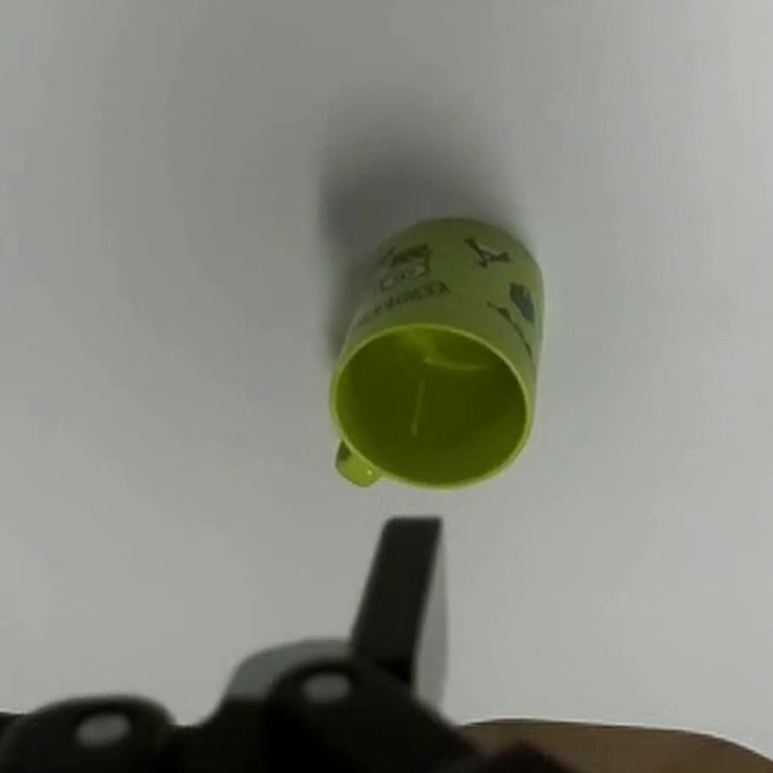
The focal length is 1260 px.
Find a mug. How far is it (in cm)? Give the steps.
Location: (436, 371)
Edge pixels: (423, 486), (450, 218)
Size in the image = √((450 − 423)² + (486 − 218)²) = 269 px
Real size ≈ 11.8 cm
Distance from the camera = focal length × real size ÷ size in the image = 1260 × 11.8 ÷ 269 = 55.3 cm
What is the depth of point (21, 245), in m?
0.586
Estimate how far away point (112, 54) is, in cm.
52.7
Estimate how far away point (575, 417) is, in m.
0.631
